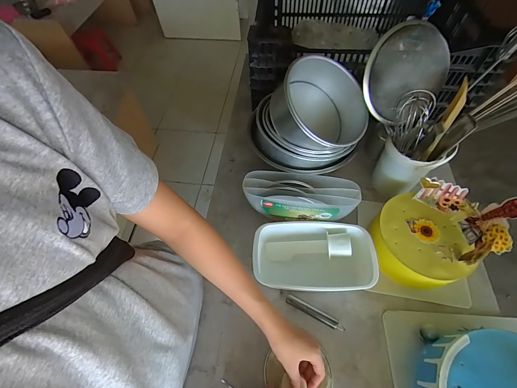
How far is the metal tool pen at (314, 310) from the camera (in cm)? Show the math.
Edges: (286, 296), (345, 329)
True span across the line of sight ≈ 12.7 cm
Span in pixels = √((345 − 286)² + (329 − 296)²) = 68 px
Focal length ≈ 260 px
Distance from the camera = focal length × true span / span in pixels = 260 × 12.7 / 68 = 48.6 cm
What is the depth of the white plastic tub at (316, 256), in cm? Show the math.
Edges: (252, 257), (377, 258)
True span across the line of sight ≈ 25.2 cm
Span in pixels = √((377 − 252)² + (258 − 257)²) = 125 px
Distance from the camera = focal length × true span / span in pixels = 260 × 25.2 / 125 = 52.4 cm
